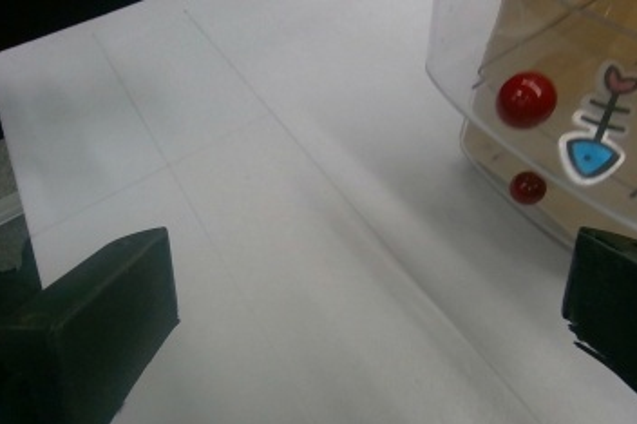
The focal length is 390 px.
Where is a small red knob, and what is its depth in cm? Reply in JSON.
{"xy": [525, 104], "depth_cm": 11.6}
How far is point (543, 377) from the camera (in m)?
0.202
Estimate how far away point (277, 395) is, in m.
0.209
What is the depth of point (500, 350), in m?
0.211
